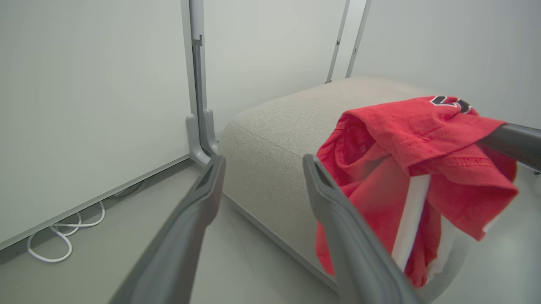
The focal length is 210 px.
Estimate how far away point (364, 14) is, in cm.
125.2
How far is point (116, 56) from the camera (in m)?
0.505
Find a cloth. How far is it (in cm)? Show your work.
Location: (405, 160)
Edges: (384, 103), (483, 237)
Span in pixels = sqrt((483 - 384)^2 + (237 - 103)^2) = 167 px
True span ≈ 11.5 cm
Depth = focal length * true span / span in pixels = 210 * 11.5 / 167 = 14.5 cm
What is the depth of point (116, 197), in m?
0.699
